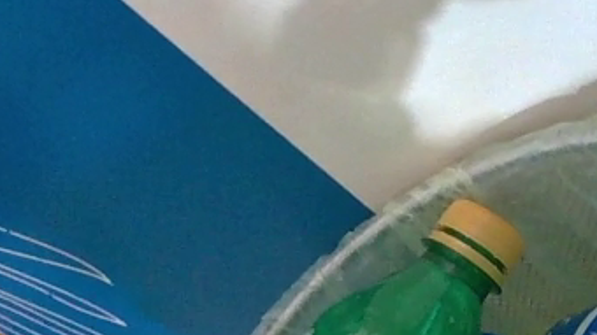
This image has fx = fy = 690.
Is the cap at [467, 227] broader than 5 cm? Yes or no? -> no
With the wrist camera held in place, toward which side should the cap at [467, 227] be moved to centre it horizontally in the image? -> left
